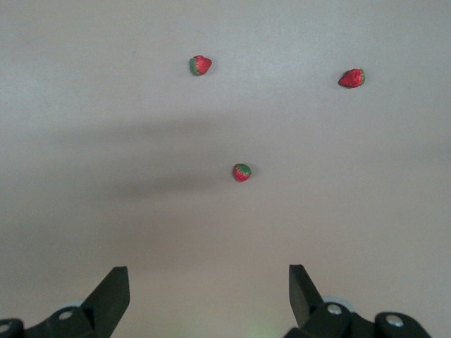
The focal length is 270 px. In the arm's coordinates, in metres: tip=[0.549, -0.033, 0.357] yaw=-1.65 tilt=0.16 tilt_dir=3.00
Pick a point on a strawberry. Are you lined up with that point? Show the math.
Strawberry: at (353, 79)
Going straight down, the gripper lands at: (221, 149)
Gap right in the image: about 0.225 m
Gap up in the image: about 0.124 m
Image right, in the arm's axes = (cos(yaw), sin(yaw)) = (cos(-1.65), sin(-1.65)) = (-0.079, -0.997)
Image up, in the arm's axes = (-sin(yaw), cos(yaw)) = (0.997, -0.079)
Move = gap right * image right + gap up * image up = 0.225 * (-0.079, -0.997) + 0.124 * (0.997, -0.079) = (0.106, -0.234) m
New position = tip + move = (0.549, -0.033) + (0.106, -0.234) = (0.655, -0.267) m
Distance to move = sqrt(0.106^2 + (-0.234)^2) = 0.257 m
Lined up (within 0.02 m)? 0.257 >= 0.02, so no
